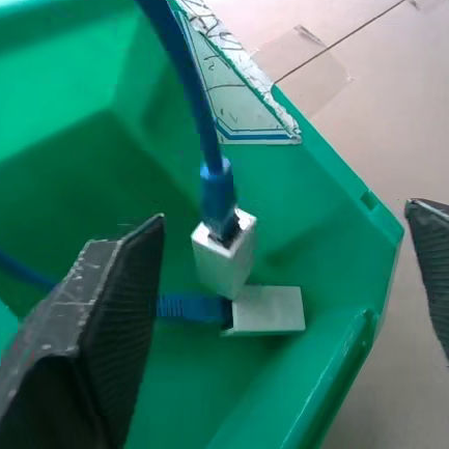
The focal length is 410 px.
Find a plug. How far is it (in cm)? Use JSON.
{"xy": [223, 261], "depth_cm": 15.9}
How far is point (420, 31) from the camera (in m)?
0.413
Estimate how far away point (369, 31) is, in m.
0.368
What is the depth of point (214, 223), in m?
0.149
